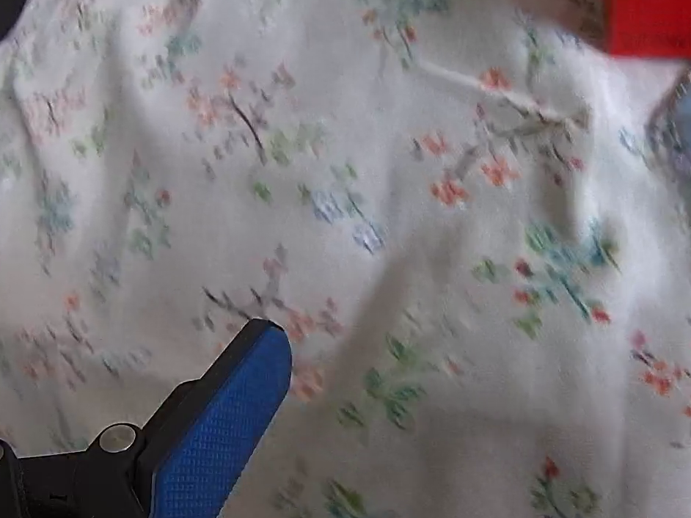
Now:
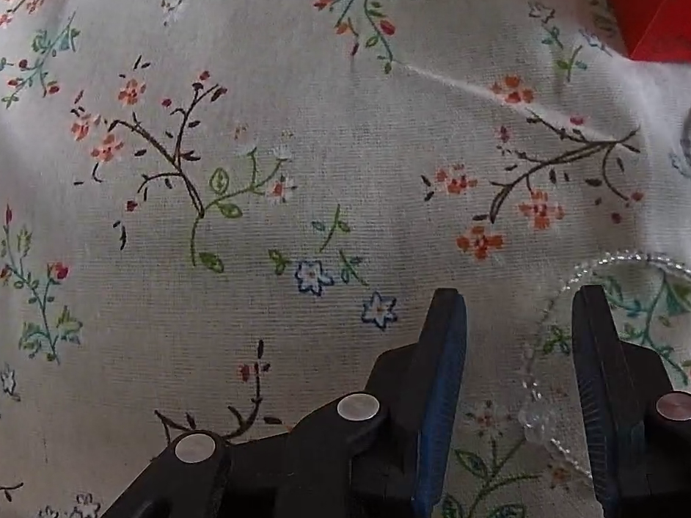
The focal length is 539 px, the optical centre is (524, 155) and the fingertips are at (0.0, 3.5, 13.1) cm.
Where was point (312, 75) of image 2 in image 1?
[352, 69]
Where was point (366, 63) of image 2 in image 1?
[391, 60]
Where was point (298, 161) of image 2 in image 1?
[331, 127]
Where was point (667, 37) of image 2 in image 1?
[644, 38]
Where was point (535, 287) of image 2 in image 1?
[485, 229]
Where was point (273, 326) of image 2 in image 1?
[294, 239]
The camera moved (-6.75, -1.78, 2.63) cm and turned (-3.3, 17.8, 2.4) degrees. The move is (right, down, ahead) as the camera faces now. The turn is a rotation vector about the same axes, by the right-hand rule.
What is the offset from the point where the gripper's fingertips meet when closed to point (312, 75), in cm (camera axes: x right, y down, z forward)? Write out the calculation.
In image 1: (352, 69)
Lens distortion: significant, but it mostly cancels in the depth
Without the rotation = (352, 69) rotated by (3.3, -17.8, -2.4) degrees = (131, 31)
Shift in x = 131 − 312 = -181 px
Pixels from centre = 131 − 524 = -393 px
Depth = (focal length × move right − pixels from centre × move ahead) ÷ shift = (539 × (-6.75) − (-393) × 2.63) ÷ (-181) = (-3638.25 − (-1033.59)) ÷ (-181) = -2604.66 ÷ (-181) = 14.4 cm
Right of the camera ≈ -6.0 cm
Down from the camera ≈ -2.3 cm
Offset = (right, down, depth) − fingertips = (-6.0, -2.3, 14.4) − (0.0, 3.5, 13.1) = (-6.0, -5.8, 1.3) cm
Between the fingers? no
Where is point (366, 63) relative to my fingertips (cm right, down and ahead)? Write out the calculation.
In image 1: (391, 60)
Lens distortion: small
Without the rotation = (391, 60) rotated by (3.3, -17.8, -2.4) degrees = (183, 22)
Shift in x = 183 − 366 = -183 px
Pixels from centre = 183 − 524 = -341 px
Depth = (focal length × move right − pixels from centre × move ahead) ÷ shift = (539 × (-6.75) − (-341) × 2.63) ÷ (-183) = (-3638.25 − (-896.83)) ÷ (-183) = -2741.42 ÷ (-183) = 15.0 cm
Right of the camera ≈ -4.6 cm
Down from the camera ≈ -2.7 cm
Offset = (right, down, depth) − fingertips = (-4.6, -2.7, 15.0) − (0.0, 3.5, 13.1) = (-4.6, -6.2, 1.9) cm
Between the fingers? no
